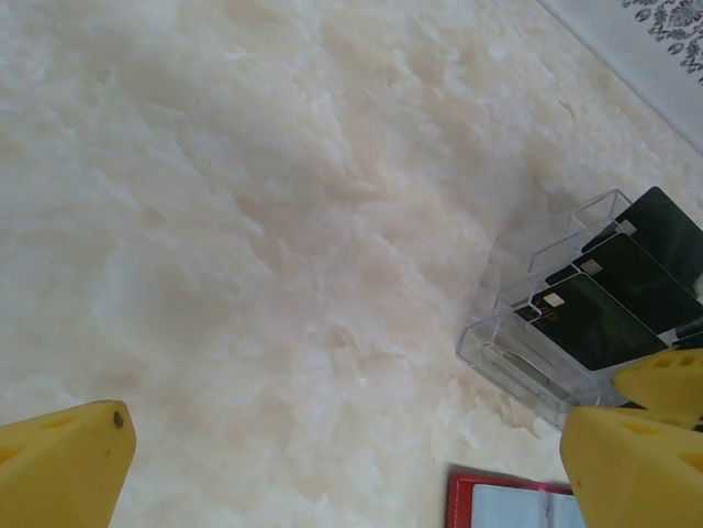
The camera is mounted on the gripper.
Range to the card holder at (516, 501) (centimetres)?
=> 27.3 centimetres
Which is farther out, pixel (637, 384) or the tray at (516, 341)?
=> The tray at (516, 341)
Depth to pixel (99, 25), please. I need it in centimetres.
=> 24.0 centimetres
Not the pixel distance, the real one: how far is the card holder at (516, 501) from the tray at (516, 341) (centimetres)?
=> 10.5 centimetres
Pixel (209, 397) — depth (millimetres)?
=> 215 millimetres
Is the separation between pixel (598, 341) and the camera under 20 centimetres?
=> No
